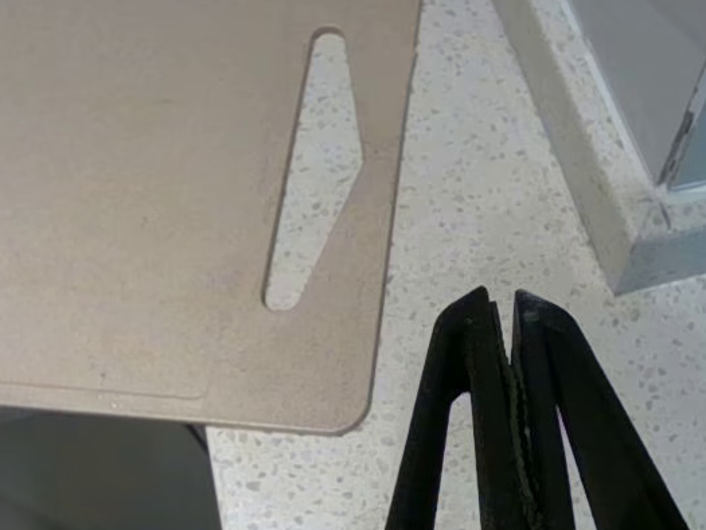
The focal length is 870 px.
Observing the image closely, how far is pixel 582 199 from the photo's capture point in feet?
1.463

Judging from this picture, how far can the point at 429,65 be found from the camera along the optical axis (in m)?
0.502

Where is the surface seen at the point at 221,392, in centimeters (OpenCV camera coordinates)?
(-6.2, 6.1, 41.0)

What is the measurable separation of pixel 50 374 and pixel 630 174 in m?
0.292

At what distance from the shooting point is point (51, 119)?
0.484 metres

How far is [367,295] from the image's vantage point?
17.08 inches

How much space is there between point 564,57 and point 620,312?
13.4cm

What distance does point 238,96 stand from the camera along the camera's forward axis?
0.491 meters

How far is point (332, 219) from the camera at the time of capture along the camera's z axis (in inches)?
17.89

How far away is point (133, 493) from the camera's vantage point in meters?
0.570

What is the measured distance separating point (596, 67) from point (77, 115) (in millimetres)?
276

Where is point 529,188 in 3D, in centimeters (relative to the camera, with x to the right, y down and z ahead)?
(9.5, -4.1, 46.5)

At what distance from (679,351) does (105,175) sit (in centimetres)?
31.2

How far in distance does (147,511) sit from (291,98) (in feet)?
1.032

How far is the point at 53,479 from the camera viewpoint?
518 mm

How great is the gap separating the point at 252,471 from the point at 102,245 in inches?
5.58

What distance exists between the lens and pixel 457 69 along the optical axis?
0.501m

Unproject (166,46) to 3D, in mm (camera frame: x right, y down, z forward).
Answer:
(-105, -122, 508)
